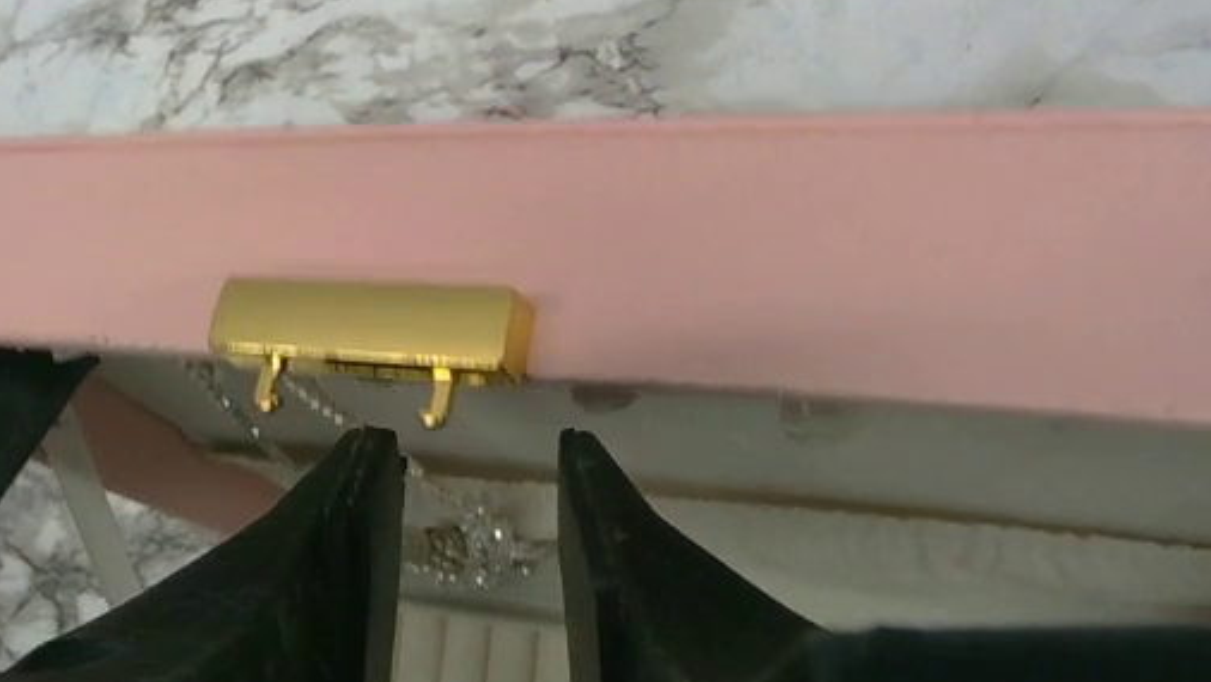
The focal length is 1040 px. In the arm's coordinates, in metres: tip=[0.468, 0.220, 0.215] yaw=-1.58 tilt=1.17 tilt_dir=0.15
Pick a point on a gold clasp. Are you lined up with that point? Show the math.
Gold clasp: at (372, 324)
Going straight down, the gripper lands at: (476, 453)
Offset right in the image ≈ 0.012 m (measured parallel to the ground, though from here the point appears left of the landing spot)
Offset up in the image ≈ 0.005 m
Image right, in the arm's axes = (cos(yaw), sin(yaw)) = (cos(-1.58), sin(-1.58)) = (-0.009, -1.000)
Image up, in the arm's axes = (-sin(yaw), cos(yaw)) = (1.000, -0.009)
Move = offset right * image right + offset up * image up = 0.012 * (-0.009, -1.000) + 0.005 * (1.000, -0.009) = (0.005, -0.012) m
Goal = tip + move = (0.468, 0.220) + (0.005, -0.012) = (0.473, 0.208) m
Length of the move = sqrt(0.005^2 + (-0.012)^2) = 0.013 m
Lined up (within 0.02 m)? 0.013 < 0.02, so yes
